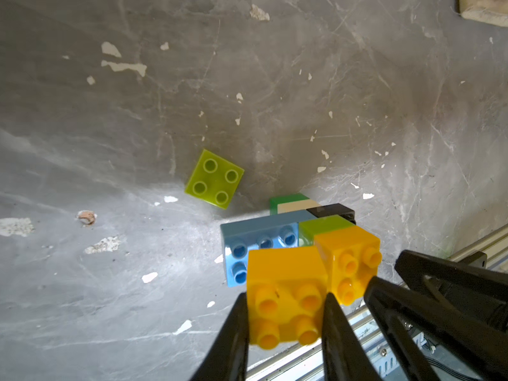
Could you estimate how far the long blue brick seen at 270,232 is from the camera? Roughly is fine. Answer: 14 cm from the camera.
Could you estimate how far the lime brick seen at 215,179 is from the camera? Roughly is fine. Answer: 15 cm from the camera.
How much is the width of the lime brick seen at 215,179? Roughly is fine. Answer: 3 cm or so.
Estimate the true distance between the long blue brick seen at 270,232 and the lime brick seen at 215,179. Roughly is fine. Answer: Somewhere around 5 cm.
